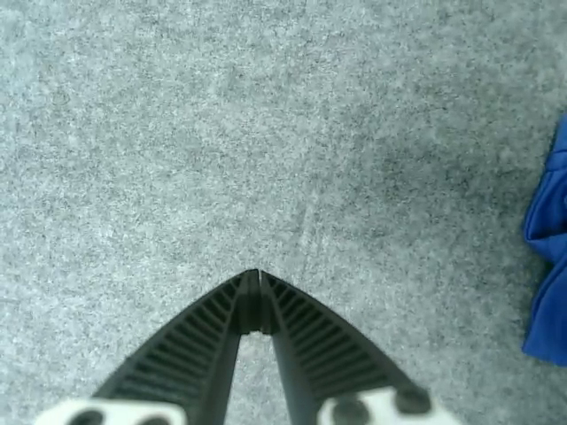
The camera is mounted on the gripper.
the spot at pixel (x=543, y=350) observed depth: 20.4 cm.
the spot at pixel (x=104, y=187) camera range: 22.9 cm.
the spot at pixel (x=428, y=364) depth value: 21.8 cm.
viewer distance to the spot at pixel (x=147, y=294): 23.0 cm.
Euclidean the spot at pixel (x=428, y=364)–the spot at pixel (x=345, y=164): 11.7 cm.
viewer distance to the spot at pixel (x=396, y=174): 21.4 cm.
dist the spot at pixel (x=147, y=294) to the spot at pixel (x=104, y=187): 6.6 cm.
